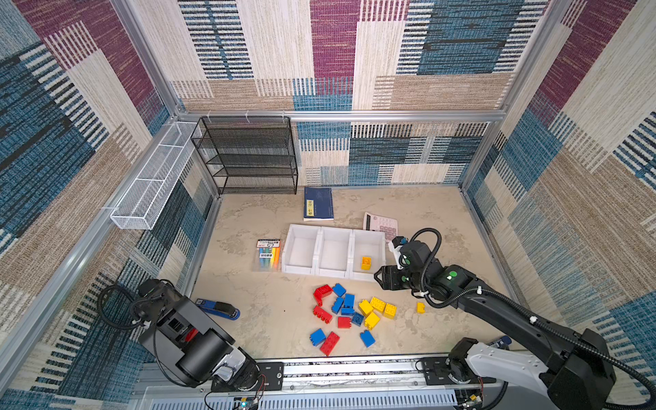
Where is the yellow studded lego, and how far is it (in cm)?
(377, 303), 86.4 cm
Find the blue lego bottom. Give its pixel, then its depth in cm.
(368, 339), 80.5 cm
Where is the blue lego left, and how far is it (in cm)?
(317, 337), 79.7 cm
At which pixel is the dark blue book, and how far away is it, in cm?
(318, 201), 116.7 cm
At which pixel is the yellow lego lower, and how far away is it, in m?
(372, 320), 0.829 m
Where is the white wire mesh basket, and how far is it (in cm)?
(137, 208), 71.2 cm
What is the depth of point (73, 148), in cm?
57.3
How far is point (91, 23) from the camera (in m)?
0.621
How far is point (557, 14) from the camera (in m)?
0.720
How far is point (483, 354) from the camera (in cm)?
61.2
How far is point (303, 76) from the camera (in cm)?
86.3
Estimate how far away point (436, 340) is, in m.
0.814
